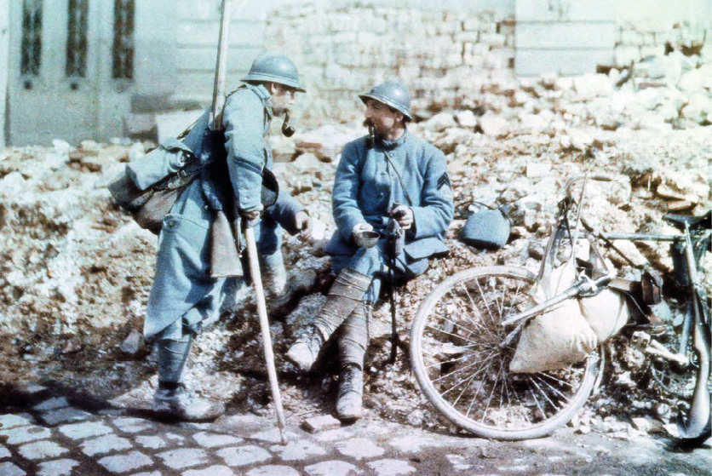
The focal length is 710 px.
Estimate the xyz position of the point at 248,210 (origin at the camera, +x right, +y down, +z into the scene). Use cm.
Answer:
(-57, -15, 381)

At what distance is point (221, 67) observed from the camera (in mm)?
3885

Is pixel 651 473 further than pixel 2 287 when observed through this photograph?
No

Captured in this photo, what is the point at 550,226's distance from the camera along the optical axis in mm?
4773

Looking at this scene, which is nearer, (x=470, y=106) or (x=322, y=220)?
(x=322, y=220)

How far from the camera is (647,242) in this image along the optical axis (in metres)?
4.57

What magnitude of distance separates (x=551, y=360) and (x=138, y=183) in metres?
2.39

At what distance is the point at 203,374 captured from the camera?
4.63 m

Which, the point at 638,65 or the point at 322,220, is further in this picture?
the point at 638,65

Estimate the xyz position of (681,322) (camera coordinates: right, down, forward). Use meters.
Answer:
(1.97, 0.51, 4.32)

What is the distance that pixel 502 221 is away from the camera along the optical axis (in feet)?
15.5

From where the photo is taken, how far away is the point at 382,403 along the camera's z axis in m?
4.28

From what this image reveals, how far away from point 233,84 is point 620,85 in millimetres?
4610

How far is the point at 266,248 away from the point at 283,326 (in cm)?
60

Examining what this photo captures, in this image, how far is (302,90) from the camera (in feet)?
13.9

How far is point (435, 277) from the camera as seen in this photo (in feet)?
15.5

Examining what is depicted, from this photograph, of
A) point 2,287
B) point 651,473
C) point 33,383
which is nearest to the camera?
point 651,473

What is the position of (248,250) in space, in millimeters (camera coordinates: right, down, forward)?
(-597, 71, 3963)

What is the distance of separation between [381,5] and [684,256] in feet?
18.6

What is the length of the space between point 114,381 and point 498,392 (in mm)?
2427

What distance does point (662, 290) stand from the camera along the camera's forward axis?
168 inches

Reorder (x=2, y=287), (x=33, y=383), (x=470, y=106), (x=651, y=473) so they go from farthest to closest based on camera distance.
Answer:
(x=470, y=106) > (x=2, y=287) > (x=33, y=383) > (x=651, y=473)

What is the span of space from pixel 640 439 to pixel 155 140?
7051 millimetres
